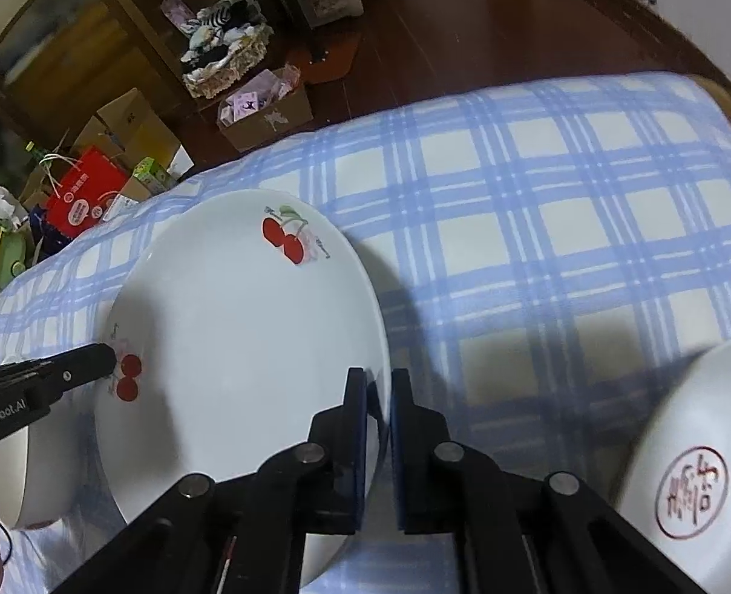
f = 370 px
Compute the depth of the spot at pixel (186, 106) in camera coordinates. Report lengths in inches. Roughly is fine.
Its depth is about 41 inches.
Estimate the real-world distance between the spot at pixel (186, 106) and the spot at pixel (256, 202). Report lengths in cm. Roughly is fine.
I get 121 centimeters.
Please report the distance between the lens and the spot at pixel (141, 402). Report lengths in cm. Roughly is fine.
Around 18 centimeters.
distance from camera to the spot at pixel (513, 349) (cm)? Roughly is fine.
I'd estimate 15 centimeters.
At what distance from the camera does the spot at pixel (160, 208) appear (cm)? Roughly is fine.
Somewhere near 25 centimeters.
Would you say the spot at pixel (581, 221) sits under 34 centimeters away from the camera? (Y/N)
Y
